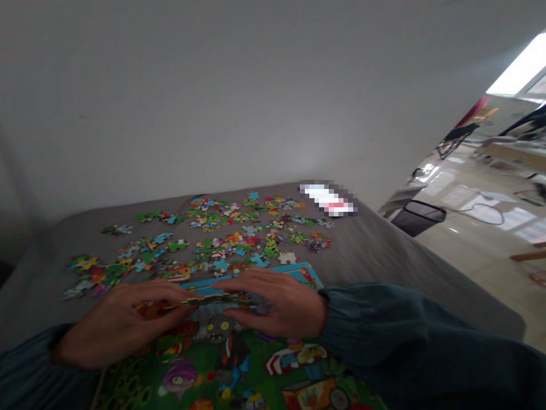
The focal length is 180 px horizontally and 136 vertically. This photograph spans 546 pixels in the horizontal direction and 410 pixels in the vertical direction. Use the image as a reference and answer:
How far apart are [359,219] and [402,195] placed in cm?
114.7

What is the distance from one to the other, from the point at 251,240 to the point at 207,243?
8.3 centimetres

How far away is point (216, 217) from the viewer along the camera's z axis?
15.99 inches

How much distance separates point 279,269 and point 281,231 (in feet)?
0.342

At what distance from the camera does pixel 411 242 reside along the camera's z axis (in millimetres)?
398

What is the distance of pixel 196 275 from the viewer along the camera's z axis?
0.289 metres

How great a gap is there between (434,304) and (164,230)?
0.458 m

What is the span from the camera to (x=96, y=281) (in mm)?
261

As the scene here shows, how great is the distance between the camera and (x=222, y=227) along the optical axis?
38.2 cm

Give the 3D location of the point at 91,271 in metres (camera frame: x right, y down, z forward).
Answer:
(-0.290, 0.142, 0.273)

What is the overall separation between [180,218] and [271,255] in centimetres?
22.1

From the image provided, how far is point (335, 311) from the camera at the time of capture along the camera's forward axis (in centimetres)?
19.5

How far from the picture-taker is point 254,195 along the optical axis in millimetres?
488

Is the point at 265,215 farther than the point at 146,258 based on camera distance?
Yes

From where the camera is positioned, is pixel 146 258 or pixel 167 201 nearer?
pixel 146 258

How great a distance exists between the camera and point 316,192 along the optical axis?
0.532 metres

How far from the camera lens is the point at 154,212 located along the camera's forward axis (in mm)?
391

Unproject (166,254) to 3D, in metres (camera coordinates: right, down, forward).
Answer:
(-0.189, 0.117, 0.310)

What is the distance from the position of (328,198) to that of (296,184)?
110 mm

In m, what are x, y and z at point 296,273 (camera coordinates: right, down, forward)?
(0.039, 0.157, 0.313)
